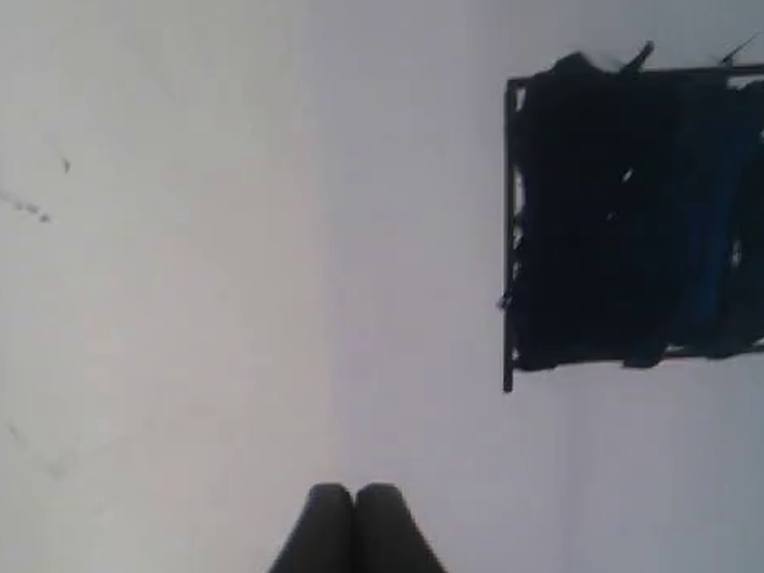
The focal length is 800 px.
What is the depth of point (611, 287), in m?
0.221
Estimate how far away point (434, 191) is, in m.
0.209
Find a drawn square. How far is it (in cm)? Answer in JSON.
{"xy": [665, 220], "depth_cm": 21.4}
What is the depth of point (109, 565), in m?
0.249
